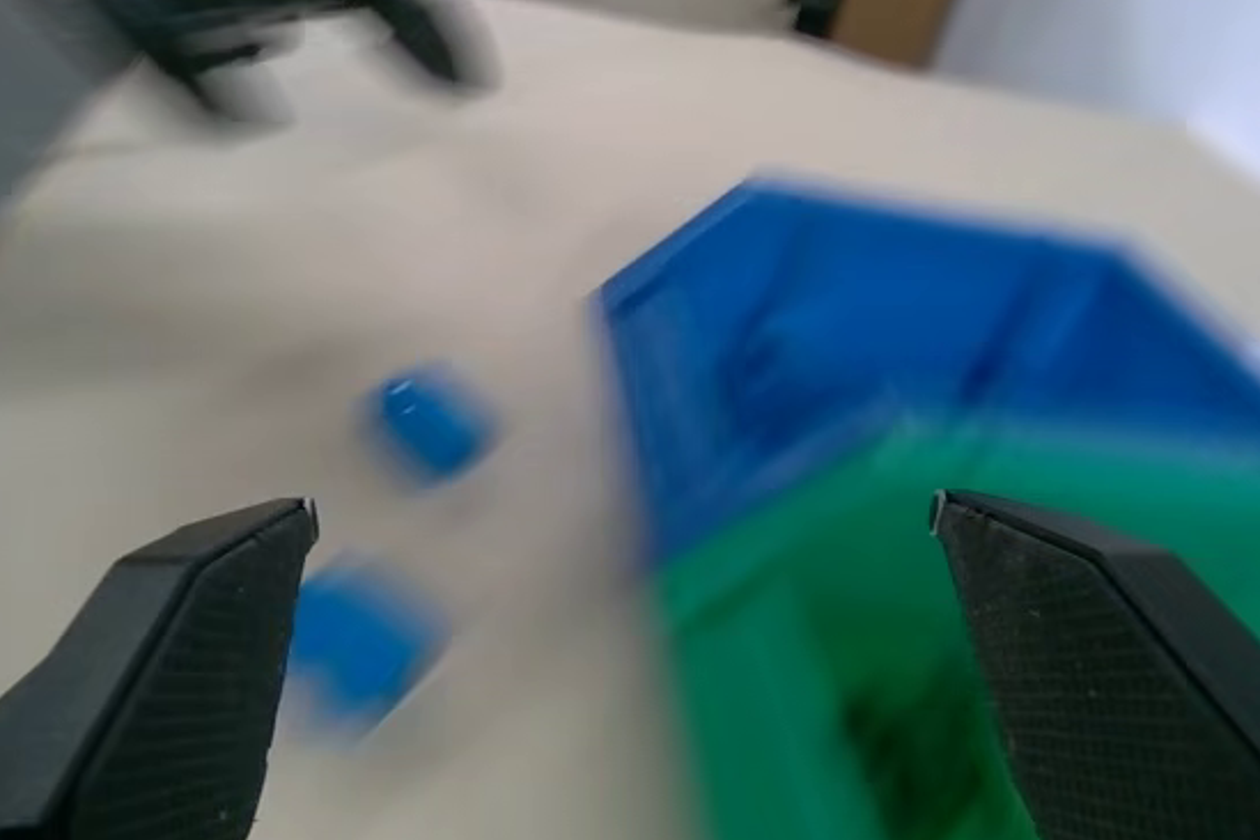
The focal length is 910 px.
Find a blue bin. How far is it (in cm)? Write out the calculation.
Position in the image: (799, 315)
Endpoints: (623, 383), (1182, 301)
Size in the image = sqrt((1182 - 623)**2 + (383 - 301)**2) = 565 px
Real size ~ 17.4 cm
Depth = focal length * real size / size in the image = 910 * 17.4 / 565 = 28.0 cm
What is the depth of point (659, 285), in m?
0.28
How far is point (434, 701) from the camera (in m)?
0.20
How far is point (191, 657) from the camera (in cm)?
7.0
